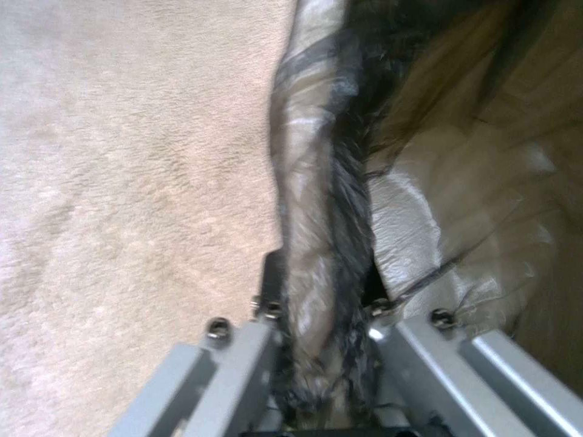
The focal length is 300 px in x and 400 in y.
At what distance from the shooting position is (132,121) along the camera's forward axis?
355mm

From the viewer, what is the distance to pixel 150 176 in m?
0.34

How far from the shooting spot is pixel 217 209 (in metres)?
0.33

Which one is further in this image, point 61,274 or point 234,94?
point 234,94

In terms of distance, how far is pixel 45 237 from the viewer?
12.27 inches

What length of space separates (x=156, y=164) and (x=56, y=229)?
114mm

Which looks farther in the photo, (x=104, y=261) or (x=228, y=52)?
(x=228, y=52)

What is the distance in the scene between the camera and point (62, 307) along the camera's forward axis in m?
0.29

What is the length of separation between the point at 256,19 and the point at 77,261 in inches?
12.30

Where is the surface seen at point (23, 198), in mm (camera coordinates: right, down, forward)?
(-292, -20, 321)

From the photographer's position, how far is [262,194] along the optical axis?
0.34 metres

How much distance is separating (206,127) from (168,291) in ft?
0.49

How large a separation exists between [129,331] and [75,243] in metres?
0.10

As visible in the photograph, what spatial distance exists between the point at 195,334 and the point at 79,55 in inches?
12.23

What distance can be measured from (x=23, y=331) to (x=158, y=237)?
139 millimetres

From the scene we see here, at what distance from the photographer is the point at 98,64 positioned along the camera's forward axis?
1.223 feet

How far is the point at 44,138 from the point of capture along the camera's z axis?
0.34 meters

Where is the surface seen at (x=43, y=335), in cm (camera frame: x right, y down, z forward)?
(-24.1, 8.3, 28.6)

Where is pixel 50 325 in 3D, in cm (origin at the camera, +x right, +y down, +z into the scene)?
(-23.7, 7.6, 28.9)

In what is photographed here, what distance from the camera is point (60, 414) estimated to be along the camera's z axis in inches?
10.63
